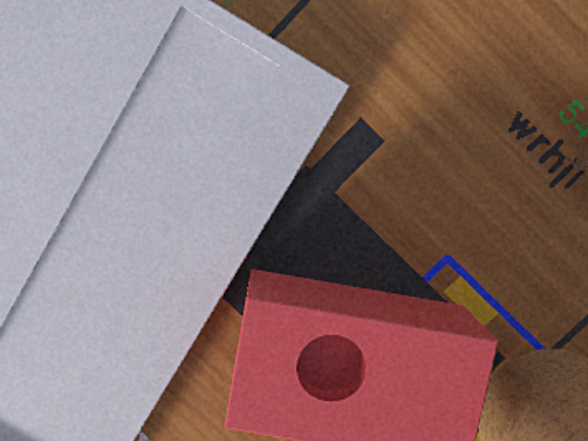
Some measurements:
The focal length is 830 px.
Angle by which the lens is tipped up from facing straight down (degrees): 7 deg
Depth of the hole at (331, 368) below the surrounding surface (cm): 1.2 cm
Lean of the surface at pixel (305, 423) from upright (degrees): 90 deg
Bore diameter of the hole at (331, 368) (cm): 2.2 cm
